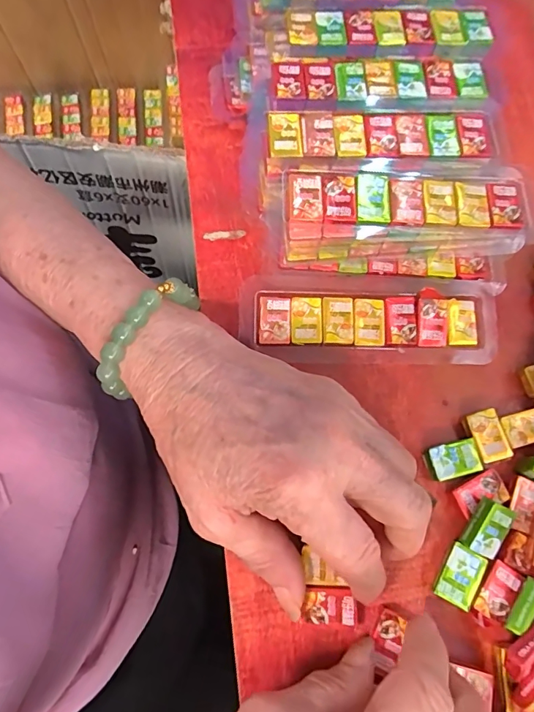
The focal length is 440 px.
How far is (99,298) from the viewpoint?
202 millimetres

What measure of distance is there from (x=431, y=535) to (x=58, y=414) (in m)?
0.197

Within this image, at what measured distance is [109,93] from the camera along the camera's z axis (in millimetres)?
671

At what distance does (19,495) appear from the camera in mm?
216

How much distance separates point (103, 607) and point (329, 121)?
32.2 centimetres

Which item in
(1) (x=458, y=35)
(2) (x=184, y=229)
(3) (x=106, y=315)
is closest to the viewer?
(3) (x=106, y=315)

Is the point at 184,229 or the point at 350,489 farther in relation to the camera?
the point at 184,229

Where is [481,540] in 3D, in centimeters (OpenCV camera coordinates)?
(9.9, 8.5, 20.3)

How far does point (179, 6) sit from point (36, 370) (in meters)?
0.269

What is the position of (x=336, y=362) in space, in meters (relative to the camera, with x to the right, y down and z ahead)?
(0.037, 0.004, 0.232)

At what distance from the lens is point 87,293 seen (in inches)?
8.06

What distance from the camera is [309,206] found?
0.706 feet

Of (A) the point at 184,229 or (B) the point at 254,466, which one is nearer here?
(B) the point at 254,466

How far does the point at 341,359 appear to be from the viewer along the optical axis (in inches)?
9.14

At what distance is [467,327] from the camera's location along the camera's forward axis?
24.0 centimetres

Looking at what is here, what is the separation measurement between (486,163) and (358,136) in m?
0.069

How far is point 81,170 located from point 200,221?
0.570ft

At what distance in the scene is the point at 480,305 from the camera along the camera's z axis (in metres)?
0.244

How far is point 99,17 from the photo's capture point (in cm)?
57.3

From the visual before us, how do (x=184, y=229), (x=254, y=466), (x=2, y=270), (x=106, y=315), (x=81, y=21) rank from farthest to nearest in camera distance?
(x=81, y=21), (x=184, y=229), (x=2, y=270), (x=106, y=315), (x=254, y=466)

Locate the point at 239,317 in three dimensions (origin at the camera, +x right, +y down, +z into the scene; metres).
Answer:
(-0.015, -0.021, 0.243)

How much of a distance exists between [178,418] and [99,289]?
2.97 inches
